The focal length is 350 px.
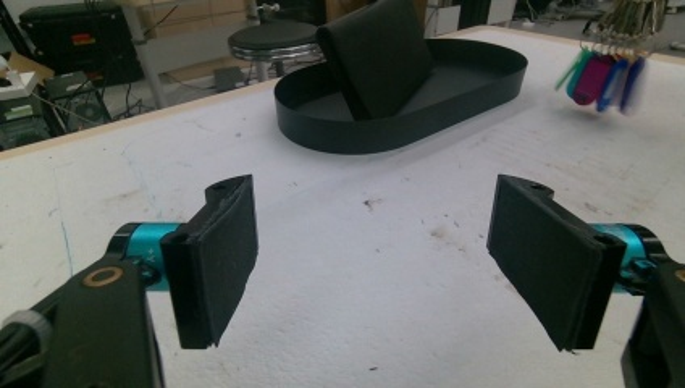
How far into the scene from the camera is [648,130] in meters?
0.309

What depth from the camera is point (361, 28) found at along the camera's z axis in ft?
1.025

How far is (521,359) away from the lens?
0.152m

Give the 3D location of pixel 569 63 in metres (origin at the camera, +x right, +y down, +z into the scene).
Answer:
(0.298, -0.171, 0.458)

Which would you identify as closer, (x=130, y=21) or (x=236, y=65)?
(x=130, y=21)

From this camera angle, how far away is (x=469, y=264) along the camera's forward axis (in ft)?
0.640

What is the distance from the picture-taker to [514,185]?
0.095m

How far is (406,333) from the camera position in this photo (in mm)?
164

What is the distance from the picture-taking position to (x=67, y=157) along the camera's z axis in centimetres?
30.9

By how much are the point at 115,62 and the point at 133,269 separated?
2627 millimetres

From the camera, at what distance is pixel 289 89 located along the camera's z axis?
0.367 meters

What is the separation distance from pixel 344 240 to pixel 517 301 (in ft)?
0.323

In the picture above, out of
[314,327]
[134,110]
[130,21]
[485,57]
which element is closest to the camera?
[314,327]

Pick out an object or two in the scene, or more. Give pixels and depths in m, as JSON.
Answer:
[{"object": "tags", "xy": [603, 76], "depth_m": 0.309}, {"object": "wallet", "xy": [375, 52], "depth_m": 0.328}, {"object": "tray", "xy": [420, 128], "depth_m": 0.301}]

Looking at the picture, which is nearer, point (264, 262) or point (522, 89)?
point (264, 262)

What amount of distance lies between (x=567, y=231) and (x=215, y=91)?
229.8 cm

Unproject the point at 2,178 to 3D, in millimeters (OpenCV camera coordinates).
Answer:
(-279, -13, 285)

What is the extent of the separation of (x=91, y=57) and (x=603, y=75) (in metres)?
2.639
